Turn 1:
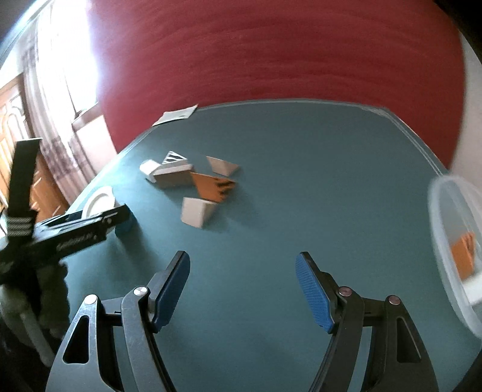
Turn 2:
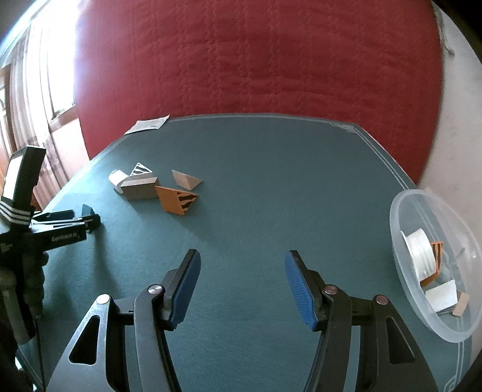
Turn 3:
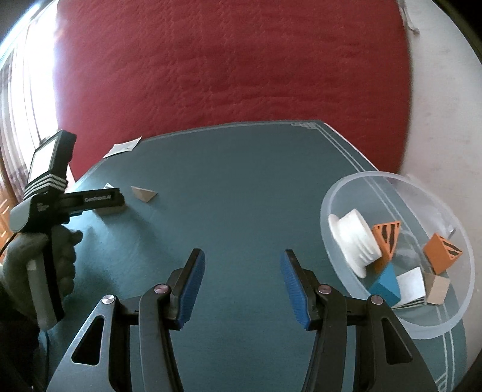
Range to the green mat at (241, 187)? 10.6 inches from the camera.
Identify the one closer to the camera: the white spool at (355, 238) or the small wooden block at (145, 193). Pretty sure it's the white spool.
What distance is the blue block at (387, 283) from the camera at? Close to 3.9 inches.
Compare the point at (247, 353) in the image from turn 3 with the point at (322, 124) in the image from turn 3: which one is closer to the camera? The point at (247, 353) in the image from turn 3 is closer to the camera.
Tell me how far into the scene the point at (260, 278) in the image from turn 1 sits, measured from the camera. Depth: 5.7 inches.
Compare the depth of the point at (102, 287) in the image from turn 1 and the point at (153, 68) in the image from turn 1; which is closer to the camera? The point at (102, 287) in the image from turn 1, it seems.
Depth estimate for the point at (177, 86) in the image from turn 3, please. Depth: 19.9 inches.
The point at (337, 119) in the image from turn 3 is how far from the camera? Somewhere near 22.2 inches.
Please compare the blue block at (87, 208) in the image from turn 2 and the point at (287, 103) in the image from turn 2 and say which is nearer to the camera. The nearer one is the blue block at (87, 208) in the image from turn 2.
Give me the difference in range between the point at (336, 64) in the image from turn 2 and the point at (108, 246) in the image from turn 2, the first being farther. By about 8.9 inches.
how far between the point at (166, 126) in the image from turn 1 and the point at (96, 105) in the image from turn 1 ~46.5 inches
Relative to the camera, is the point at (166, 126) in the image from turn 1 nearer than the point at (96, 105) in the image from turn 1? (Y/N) Y
